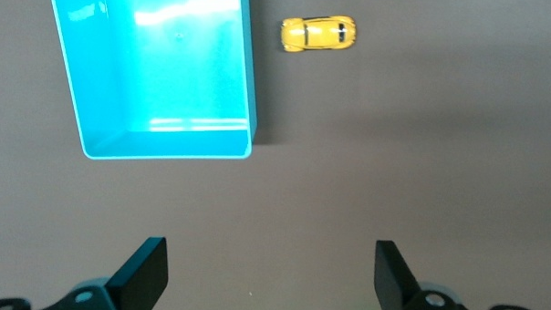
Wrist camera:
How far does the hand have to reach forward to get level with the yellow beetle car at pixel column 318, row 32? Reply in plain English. Looking down the gripper's axis, the fingertips are behind the yellow beetle car at pixel column 318, row 32 by 33.8 centimeters.
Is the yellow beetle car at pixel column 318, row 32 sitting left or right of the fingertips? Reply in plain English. The yellow beetle car at pixel column 318, row 32 lies to the gripper's right.
